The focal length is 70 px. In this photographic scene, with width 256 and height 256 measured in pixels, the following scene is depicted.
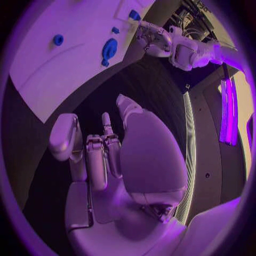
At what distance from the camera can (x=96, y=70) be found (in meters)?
0.200

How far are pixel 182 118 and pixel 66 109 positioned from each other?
2.393 m

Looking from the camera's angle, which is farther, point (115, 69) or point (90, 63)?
point (115, 69)

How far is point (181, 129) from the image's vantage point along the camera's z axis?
59.95 inches

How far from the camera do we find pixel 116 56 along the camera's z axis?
9.35 inches

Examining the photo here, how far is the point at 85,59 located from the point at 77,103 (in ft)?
0.473

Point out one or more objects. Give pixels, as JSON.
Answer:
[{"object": "board", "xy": [64, 69]}]

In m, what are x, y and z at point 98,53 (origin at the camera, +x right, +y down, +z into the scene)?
(-0.078, -0.167, 0.153)

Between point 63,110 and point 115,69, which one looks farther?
point 115,69

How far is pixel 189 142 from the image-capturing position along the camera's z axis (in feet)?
4.976

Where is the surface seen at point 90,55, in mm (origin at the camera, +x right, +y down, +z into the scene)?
(-92, -146, 134)

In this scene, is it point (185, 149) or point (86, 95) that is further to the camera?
point (185, 149)

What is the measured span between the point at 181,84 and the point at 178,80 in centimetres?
17.8

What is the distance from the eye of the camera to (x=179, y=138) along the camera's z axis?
4.547 ft

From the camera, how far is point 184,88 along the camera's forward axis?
6.921 feet

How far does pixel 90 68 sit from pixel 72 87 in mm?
71

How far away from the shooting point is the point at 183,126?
1679 mm

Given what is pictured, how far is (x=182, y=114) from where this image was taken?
5.827 ft
